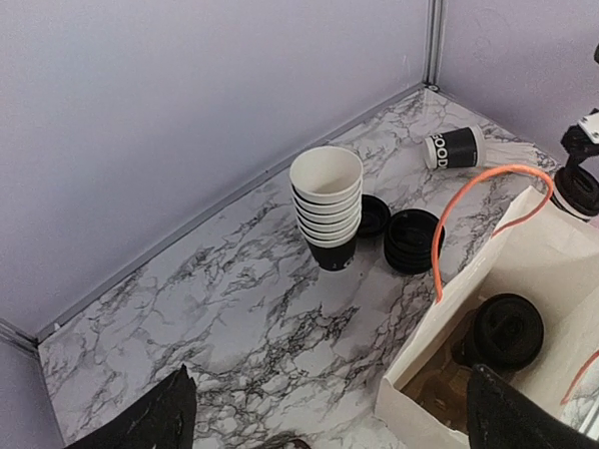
How far should you strafe to line up with the white paper bag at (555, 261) in cm? 22.8 cm to the right
what depth is the white paper bag at
In cm, please. 28.5 cm
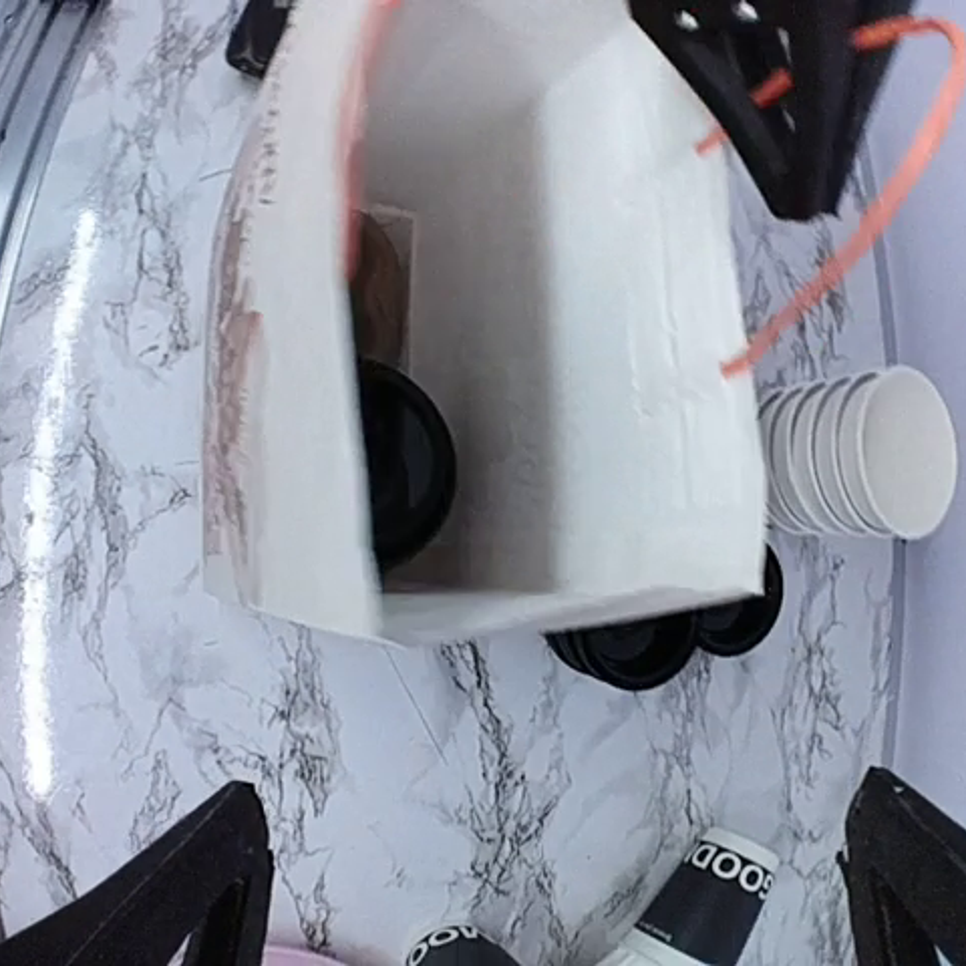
what depth is the white paper bag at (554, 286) at
In cm, please. 27.1 cm
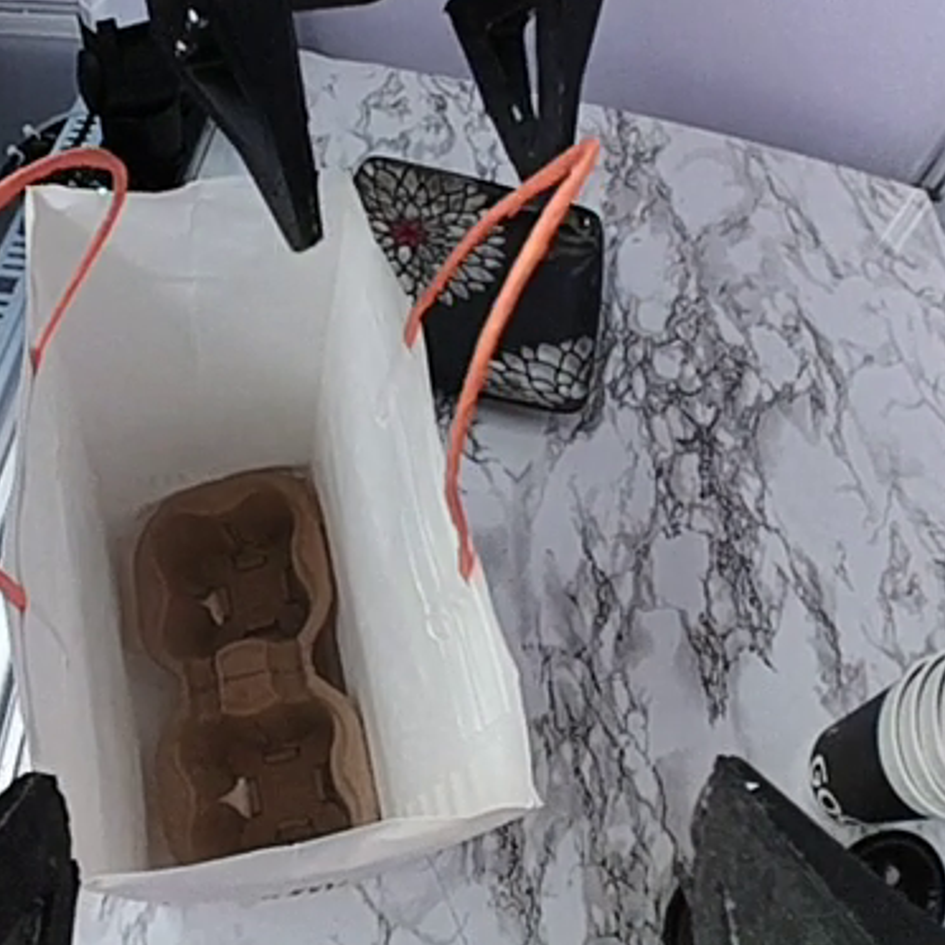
what depth is the brown pulp cup carrier at
In cm, please. 40.9 cm
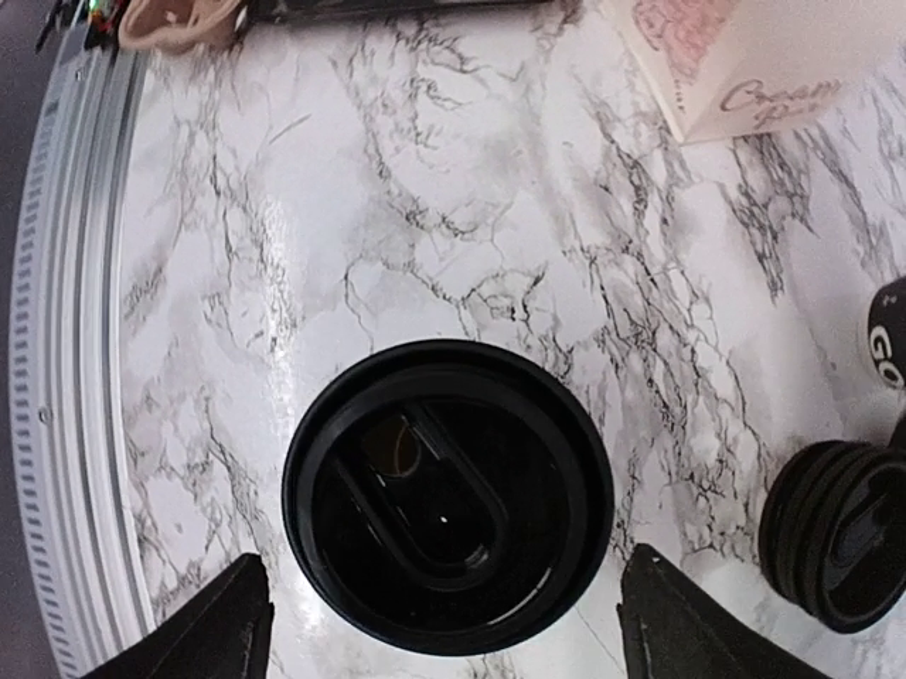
what depth is the black lid at (448, 487) at
In cm, please. 11.2 cm
